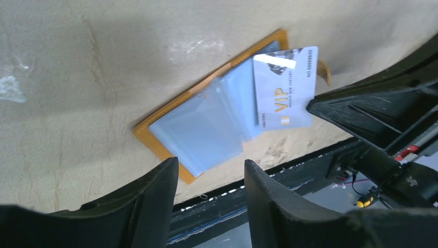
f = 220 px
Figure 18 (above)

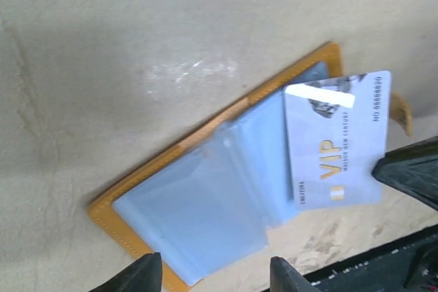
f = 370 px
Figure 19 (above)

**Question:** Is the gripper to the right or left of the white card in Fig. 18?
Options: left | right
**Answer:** left

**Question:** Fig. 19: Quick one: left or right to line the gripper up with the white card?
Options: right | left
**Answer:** right

